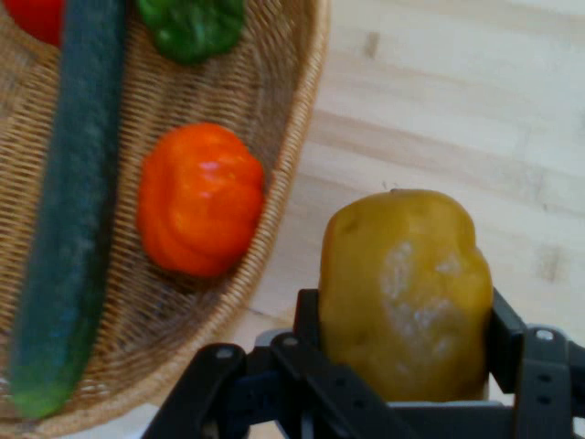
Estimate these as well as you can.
- measured depth of the orange pepper at pixel (196, 200): 0.276 m
- measured depth of the yellow pepper at pixel (402, 287): 0.152 m
- camera distance the red vegetable at pixel (32, 17) minus the long dark cucumber at pixel (69, 200): 0.074 m
- viewer distance to the wooden cutting board at pixel (458, 101): 0.366 m
- shallower of the spot at pixel (214, 51) and the wicker basket at pixel (283, 156): The wicker basket at pixel (283, 156)
- Euclidean the orange pepper at pixel (196, 200)–the wicker basket at pixel (283, 156): 0.049 m
- camera-to-green pepper at pixel (191, 26) distance: 0.351 m
